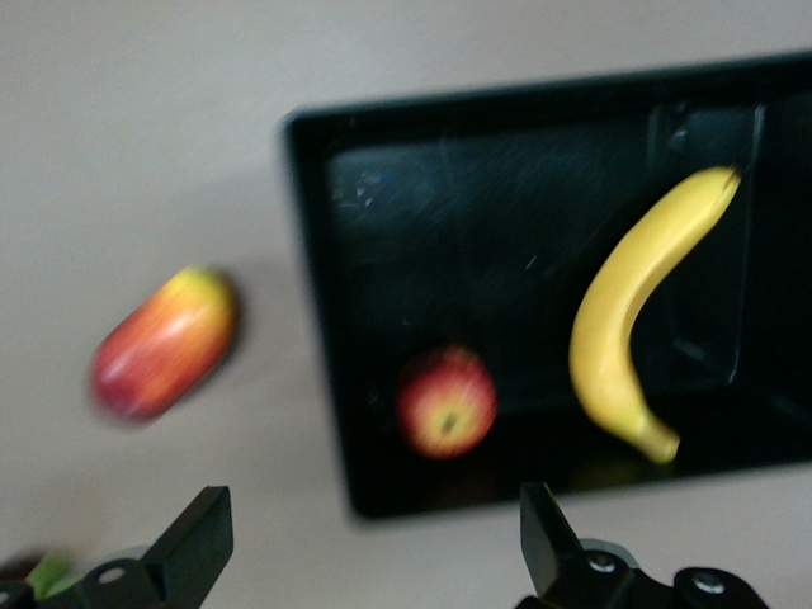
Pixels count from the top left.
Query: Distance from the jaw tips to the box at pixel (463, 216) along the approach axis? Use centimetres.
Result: 19
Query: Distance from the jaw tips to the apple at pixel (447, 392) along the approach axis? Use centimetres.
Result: 16
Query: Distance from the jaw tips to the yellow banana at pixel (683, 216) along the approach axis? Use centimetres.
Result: 17
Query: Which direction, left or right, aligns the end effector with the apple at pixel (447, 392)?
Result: right
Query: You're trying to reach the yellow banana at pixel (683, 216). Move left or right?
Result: right
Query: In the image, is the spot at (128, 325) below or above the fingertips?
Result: above
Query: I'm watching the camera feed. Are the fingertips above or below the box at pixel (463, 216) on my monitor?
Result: below
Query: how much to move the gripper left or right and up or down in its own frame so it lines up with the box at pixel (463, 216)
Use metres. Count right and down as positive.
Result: (+0.05, -0.11)
